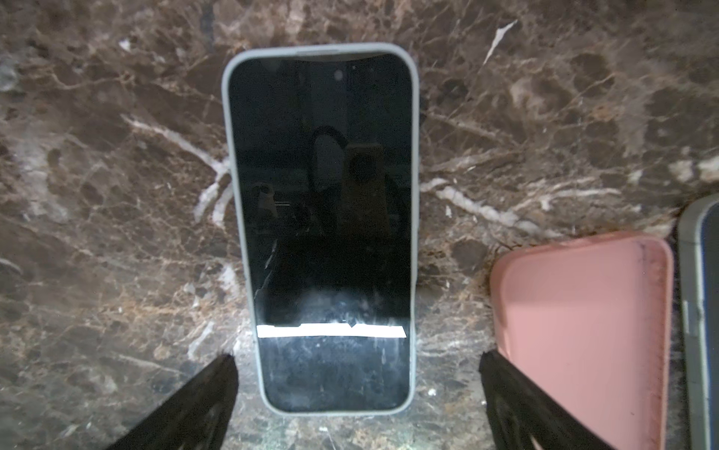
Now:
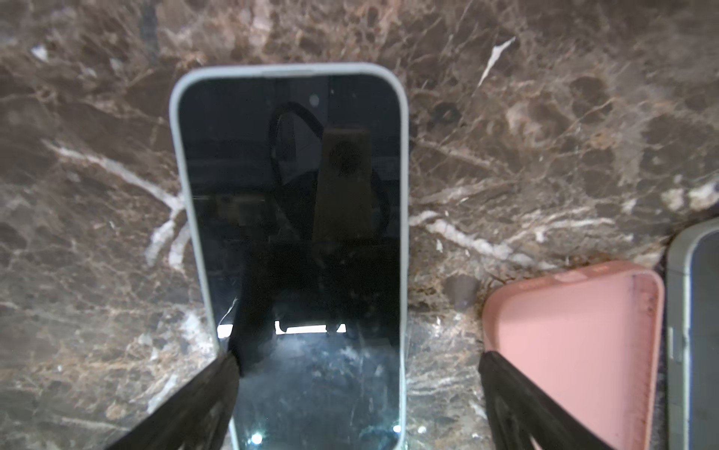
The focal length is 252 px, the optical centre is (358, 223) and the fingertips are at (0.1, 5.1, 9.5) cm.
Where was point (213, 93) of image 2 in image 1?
[256, 72]
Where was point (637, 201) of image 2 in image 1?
[643, 172]
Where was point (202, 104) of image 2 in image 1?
[247, 80]
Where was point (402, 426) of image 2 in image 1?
[412, 387]
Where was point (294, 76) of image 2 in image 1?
[322, 56]
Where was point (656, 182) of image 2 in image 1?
[663, 154]
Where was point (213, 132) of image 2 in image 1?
[255, 104]
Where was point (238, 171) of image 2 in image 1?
[273, 138]
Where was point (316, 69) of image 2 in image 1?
[341, 49]
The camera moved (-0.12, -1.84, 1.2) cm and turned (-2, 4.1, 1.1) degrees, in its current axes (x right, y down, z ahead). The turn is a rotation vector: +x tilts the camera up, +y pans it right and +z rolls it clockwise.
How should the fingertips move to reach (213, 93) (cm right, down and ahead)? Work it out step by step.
Match in image 1: (256, 72)
Lens distortion: small
Corrected for the turn = (256, 72) rotated by (2, -4.1, -1.1) degrees = (229, 57)
Shift in y = 57 - 93 = -36 px
Pixels from centre = 57 - 223 = -166 px
Depth = (focal length · move down - pixels from centre · move ahead) / shift = (252 · (-1.84) - (-166) · 1.2) / (-36) = (-463.68 - (-199.2)) / (-36) = -264.48 / (-36) = 7.3 cm
Right of the camera ≈ -4.2 cm
Down from the camera ≈ -3.5 cm
Offset = (right, down, depth) - fingertips = (-4.2, -3.5, 7.3) - (0.1, 5.1, 9.5) = (-4.3, -8.6, -2.2) cm
Between the fingers? no
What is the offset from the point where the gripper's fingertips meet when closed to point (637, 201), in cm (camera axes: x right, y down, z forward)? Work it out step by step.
Match in image 1: (643, 172)
Lens distortion: small
Corrected for the turn = (643, 172) rotated by (2, -4.1, -1.1) degrees = (606, 162)
Shift in y = 162 - 201 = -39 px
Pixels from centre = 162 - 223 = -61 px
Depth = (focal length · move down - pixels from centre · move ahead) / shift = (252 · (-1.84) - (-61) · 1.2) / (-39) = (-463.68 - (-73.2)) / (-39) = -390.48 / (-39) = 10.0 cm
Right of the camera = (x - centre x) · depth / focal length = (637 - 358) · 10.0 / 252 = 11.1 cm
Down from the camera = (y - centre y) · depth / focal length = (201 - 223) · 10.0 / 252 = -0.9 cm
Offset = (right, down, depth) - fingertips = (11.1, -0.9, 10.0) - (0.1, 5.1, 9.5) = (11.0, -6.0, 0.5) cm
Between the fingers? no
